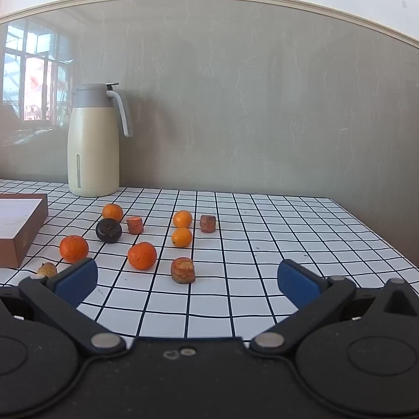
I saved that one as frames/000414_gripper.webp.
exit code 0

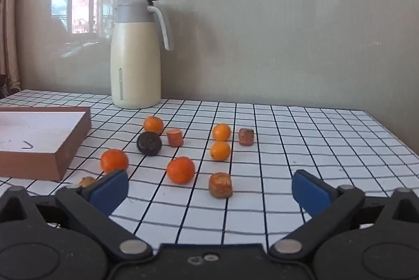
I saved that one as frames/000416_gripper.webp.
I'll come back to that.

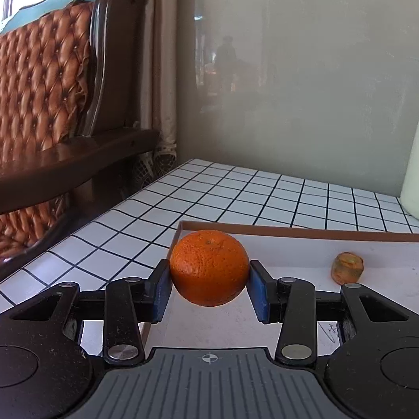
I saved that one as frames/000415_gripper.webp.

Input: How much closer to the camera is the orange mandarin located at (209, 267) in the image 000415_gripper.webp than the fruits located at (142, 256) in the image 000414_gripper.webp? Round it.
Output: 9 inches
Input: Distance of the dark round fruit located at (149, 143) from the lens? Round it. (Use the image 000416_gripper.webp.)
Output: 17 inches
